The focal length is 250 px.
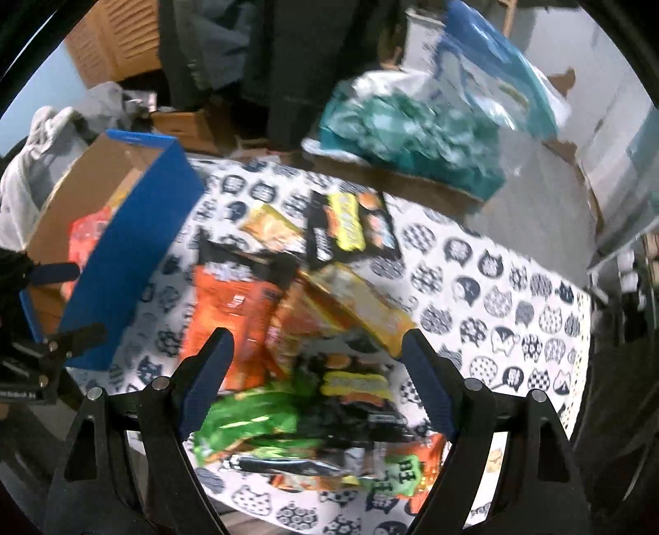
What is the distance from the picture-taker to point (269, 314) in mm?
211

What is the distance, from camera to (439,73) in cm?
32.0

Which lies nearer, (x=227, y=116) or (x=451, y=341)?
(x=451, y=341)

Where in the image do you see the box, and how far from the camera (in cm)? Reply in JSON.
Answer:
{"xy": [131, 255], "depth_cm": 24.2}

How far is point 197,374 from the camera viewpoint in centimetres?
7.3

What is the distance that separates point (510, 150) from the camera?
267 millimetres

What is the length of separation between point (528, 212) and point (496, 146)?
740 mm

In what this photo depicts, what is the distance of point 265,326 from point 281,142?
35.2 centimetres

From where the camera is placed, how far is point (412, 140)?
32.7 centimetres

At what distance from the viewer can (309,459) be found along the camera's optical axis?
0.520 ft

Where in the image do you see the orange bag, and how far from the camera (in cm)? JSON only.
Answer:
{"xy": [230, 313], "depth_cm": 18.6}

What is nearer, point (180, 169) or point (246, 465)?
point (246, 465)

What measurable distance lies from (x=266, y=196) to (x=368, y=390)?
254 millimetres

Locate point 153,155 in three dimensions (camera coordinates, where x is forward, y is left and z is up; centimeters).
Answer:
(28.6, 24.1, 16.2)

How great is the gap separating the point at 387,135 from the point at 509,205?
0.786 meters

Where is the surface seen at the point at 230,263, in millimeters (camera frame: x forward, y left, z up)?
(193, 70, 3)

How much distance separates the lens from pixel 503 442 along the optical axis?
0.615ft

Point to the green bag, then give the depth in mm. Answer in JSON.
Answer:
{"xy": [251, 424], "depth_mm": 177}

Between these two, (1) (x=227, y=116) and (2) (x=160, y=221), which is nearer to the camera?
(2) (x=160, y=221)

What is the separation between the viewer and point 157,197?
250 millimetres
